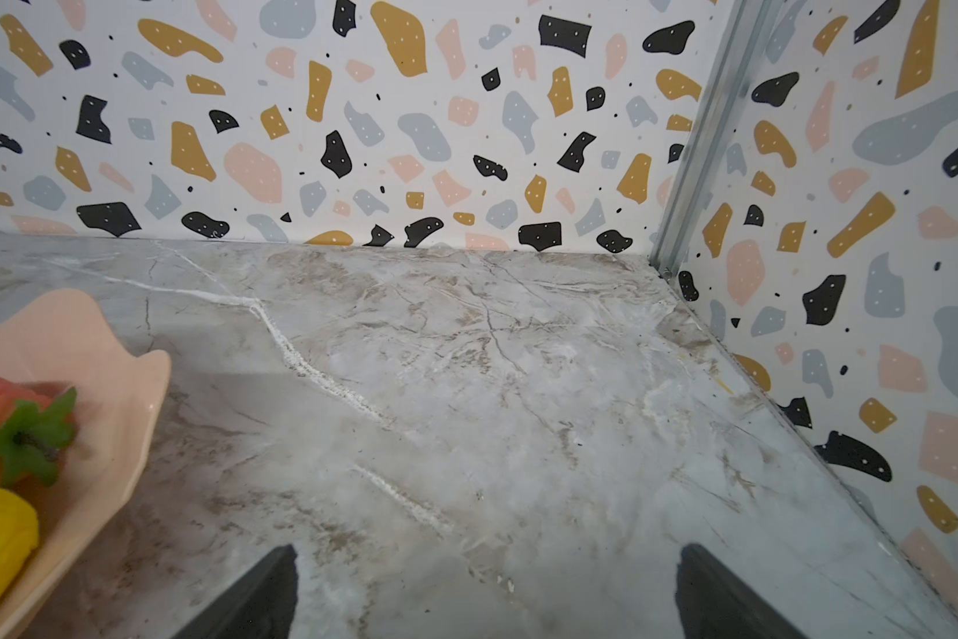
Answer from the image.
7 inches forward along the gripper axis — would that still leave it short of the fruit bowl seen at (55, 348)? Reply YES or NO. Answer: NO
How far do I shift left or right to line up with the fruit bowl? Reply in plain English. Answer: Roughly 8.9 inches to the left.
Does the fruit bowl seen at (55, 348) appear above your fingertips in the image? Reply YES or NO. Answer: YES.
